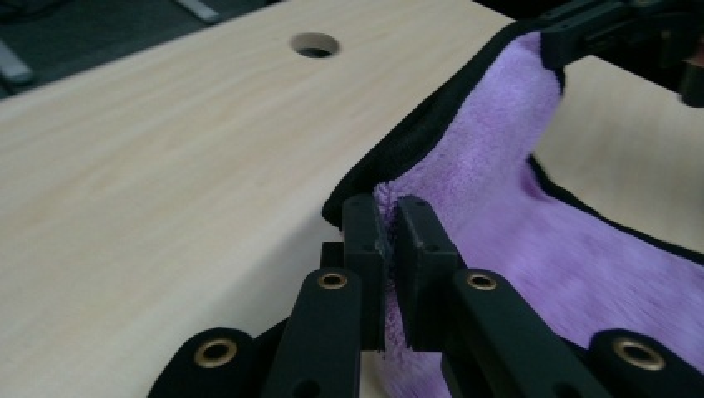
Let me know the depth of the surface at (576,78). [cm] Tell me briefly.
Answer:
Along the camera's viewing axis, the surface at (576,78) is 39.0 cm out.
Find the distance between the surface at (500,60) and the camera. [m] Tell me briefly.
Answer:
The surface at (500,60) sits 0.179 m from the camera.
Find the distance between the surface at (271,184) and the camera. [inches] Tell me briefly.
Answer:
The z-distance from the camera to the surface at (271,184) is 9.5 in.
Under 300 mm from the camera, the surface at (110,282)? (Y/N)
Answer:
Y
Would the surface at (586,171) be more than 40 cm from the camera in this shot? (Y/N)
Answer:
N
